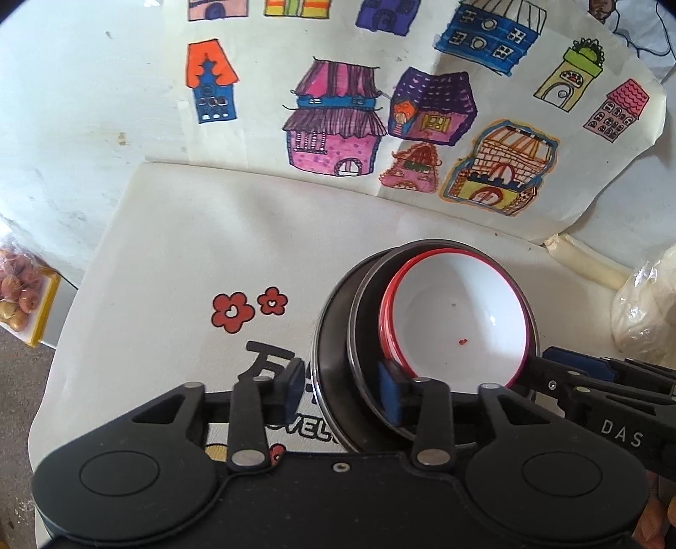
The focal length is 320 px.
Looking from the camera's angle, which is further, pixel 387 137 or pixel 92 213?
pixel 92 213

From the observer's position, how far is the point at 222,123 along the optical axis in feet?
0.739

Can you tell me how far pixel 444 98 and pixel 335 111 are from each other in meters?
0.080

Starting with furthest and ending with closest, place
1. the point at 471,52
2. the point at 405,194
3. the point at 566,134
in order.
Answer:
the point at 405,194, the point at 566,134, the point at 471,52

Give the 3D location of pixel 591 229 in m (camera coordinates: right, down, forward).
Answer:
(0.266, -0.065, 0.255)

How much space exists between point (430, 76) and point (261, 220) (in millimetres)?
172

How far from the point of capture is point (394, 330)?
16.3cm

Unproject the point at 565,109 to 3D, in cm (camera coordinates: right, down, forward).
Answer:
(16.1, -13.0, 15.7)

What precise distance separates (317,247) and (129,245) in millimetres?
166

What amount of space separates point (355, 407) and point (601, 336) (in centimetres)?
29.1

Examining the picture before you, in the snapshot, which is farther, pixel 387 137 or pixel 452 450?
pixel 387 137

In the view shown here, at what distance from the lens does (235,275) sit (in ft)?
0.757

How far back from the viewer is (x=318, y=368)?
0.176 metres

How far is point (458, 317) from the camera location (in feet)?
0.591

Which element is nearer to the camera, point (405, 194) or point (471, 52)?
point (471, 52)

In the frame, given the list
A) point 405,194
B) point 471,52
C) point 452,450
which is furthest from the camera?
point 405,194

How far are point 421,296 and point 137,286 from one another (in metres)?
0.212

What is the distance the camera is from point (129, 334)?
0.652 feet

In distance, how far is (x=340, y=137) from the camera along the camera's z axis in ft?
0.752

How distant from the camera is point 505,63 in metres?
0.143

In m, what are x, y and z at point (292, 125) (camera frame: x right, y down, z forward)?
(-0.039, -0.130, 0.224)

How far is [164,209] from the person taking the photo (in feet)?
0.799

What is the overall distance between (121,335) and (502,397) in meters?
0.246
